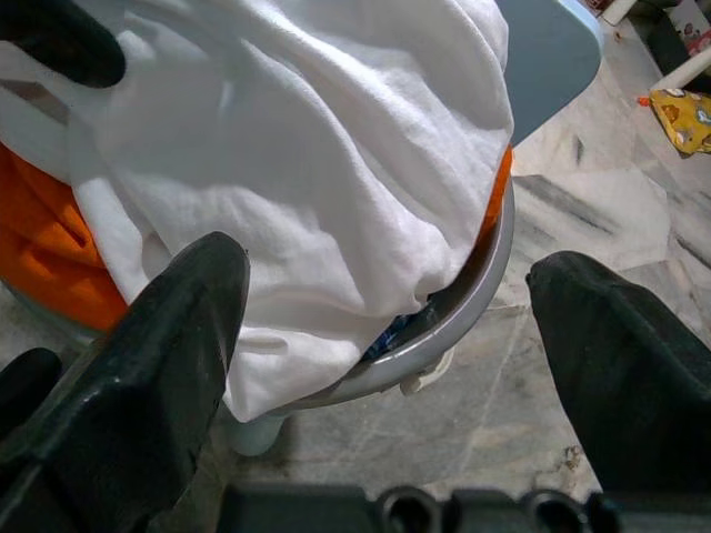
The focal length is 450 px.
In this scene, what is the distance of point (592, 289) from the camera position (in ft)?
0.26

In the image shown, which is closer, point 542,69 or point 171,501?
point 171,501

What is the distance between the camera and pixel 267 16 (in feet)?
0.53

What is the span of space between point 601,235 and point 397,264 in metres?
1.24

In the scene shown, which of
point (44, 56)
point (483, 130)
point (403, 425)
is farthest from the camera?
point (403, 425)

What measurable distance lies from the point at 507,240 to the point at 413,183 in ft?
0.42

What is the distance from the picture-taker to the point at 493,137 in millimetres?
213

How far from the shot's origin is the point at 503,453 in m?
0.87

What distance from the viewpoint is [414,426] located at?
2.727 ft

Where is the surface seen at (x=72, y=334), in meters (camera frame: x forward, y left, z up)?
(0.236, 0.146, -0.037)

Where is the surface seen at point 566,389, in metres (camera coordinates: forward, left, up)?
(0.090, -0.042, -0.025)

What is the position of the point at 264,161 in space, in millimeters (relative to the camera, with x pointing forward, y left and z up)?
(180, 35, 40)

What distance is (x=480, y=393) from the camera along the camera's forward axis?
909mm

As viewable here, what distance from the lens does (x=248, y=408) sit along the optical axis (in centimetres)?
19.9

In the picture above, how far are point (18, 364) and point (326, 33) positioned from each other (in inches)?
28.55

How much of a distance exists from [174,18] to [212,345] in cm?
13.6

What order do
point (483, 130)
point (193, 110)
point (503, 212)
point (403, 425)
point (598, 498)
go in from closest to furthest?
point (598, 498), point (193, 110), point (483, 130), point (503, 212), point (403, 425)

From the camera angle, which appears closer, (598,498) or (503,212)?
(598,498)

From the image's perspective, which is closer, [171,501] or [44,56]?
[171,501]

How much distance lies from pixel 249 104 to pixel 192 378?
12.7 centimetres

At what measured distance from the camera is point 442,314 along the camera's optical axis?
260mm

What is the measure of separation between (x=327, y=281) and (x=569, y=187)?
1273 mm

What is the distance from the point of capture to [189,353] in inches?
2.71
